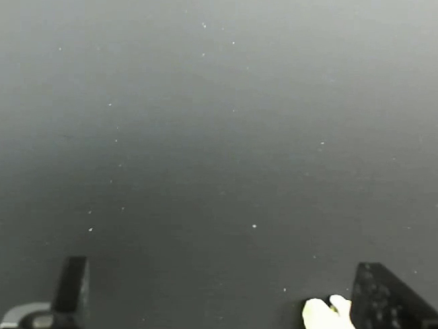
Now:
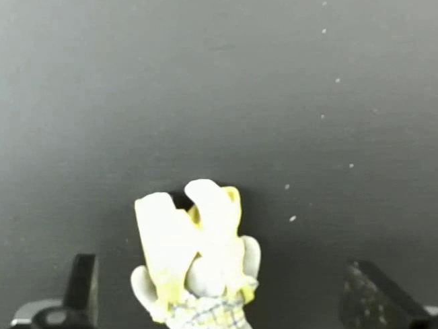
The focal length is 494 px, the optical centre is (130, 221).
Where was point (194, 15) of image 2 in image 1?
[52, 118]
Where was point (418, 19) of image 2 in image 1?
[159, 146]
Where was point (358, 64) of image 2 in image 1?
[129, 160]
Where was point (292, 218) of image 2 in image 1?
[89, 229]
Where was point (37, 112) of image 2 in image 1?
out of view
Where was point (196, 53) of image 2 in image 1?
[51, 136]
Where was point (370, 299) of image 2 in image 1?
on the gripper
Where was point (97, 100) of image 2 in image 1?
out of view
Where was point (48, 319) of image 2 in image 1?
on the gripper
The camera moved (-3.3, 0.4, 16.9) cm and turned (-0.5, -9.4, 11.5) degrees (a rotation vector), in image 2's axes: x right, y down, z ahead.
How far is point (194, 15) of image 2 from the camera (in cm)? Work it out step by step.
Same point in image 1: (52, 118)
Lens distortion: small
Corrected for the turn = (52, 118) rotated by (0.5, 9.4, -11.5) degrees = (114, 124)
Shift in y = 124 - 15 = 109 px
Pixels from centre = 124 - 221 = -97 px
Depth = (focal length · move down - pixels from centre · move ahead) / shift = (494 · 0.4 - (-97) · 16.9) / 109 = (197.6 - (-1639.3)) / 109 = 1836.9 / 109 = 16.9 cm
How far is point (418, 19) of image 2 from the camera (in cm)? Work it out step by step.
Same point in image 1: (159, 146)
Lens distortion: small
Corrected for the turn = (159, 146) rotated by (0.5, 9.4, -11.5) degrees = (225, 127)
Shift in x = 225 - 418 = -193 px
Pixels from centre = 225 - 130 = 95 px
Depth = (focal length · move right - pixels from centre · move ahead) / shift = (494 · (-3.3) - 95 · 16.9) / (-193) = (-1630.2 - 1605.5) / (-193) = -3235.7 / (-193) = 16.8 cm
